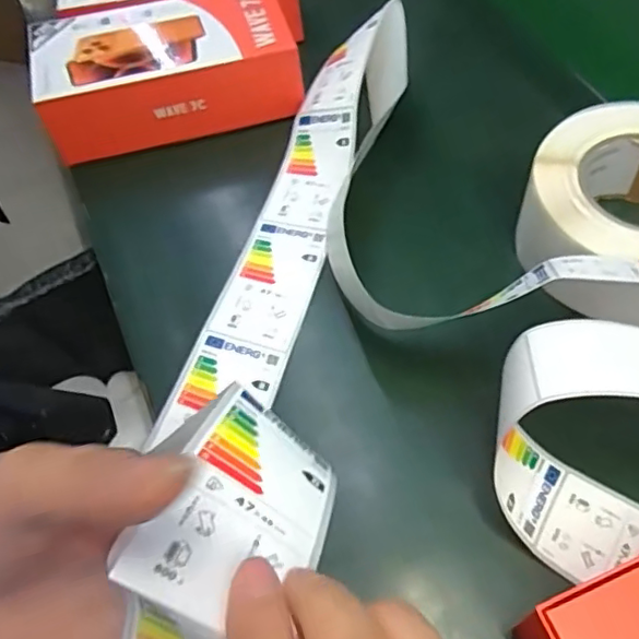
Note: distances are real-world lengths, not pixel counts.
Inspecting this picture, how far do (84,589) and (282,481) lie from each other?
0.218 feet

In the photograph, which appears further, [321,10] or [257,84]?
[321,10]

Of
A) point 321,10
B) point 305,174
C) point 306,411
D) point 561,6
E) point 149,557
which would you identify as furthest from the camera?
point 561,6

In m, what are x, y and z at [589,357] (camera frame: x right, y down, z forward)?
(0.134, 0.019, 0.303)

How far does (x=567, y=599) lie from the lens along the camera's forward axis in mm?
243

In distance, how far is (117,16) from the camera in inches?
19.09

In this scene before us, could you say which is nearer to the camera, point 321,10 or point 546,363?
point 546,363

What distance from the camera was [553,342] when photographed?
0.990ft

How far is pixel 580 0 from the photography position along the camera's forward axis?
1735 millimetres

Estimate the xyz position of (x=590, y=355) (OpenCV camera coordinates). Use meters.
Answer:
(0.134, 0.018, 0.303)

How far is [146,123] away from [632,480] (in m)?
0.40

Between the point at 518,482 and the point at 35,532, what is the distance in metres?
0.23

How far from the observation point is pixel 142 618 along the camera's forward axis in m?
0.19

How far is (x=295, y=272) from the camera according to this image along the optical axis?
0.41 meters

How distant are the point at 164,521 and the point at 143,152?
36.8 centimetres

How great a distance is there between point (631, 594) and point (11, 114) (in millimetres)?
1503

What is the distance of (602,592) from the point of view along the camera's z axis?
0.24 metres

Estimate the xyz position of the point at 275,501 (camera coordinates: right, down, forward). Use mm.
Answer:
(-14, 59, 205)

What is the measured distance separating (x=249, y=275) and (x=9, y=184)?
1162 millimetres

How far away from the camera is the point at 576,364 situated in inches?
11.98

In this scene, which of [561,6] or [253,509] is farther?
[561,6]

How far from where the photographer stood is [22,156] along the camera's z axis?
54.20 inches

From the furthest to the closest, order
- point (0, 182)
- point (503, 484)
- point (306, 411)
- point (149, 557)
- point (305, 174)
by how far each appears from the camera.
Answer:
1. point (0, 182)
2. point (305, 174)
3. point (306, 411)
4. point (503, 484)
5. point (149, 557)
